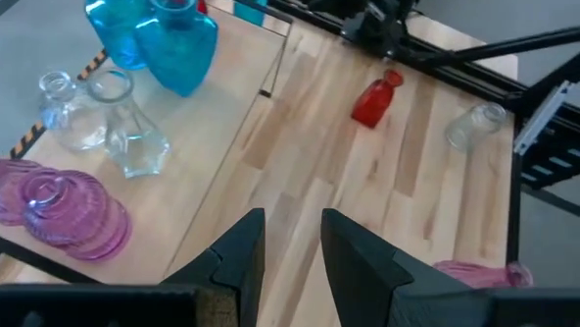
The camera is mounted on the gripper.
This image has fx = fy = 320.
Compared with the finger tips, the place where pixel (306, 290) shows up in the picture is lower.
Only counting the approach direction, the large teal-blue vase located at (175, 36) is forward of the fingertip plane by 25.9 cm.
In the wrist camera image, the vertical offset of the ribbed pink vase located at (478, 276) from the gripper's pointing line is 23.1 cm down.
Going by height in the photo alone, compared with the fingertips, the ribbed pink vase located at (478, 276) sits lower.
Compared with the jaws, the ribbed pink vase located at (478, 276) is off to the right.
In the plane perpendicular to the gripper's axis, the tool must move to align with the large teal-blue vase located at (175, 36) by 10.8 cm left and 7.1 cm up.
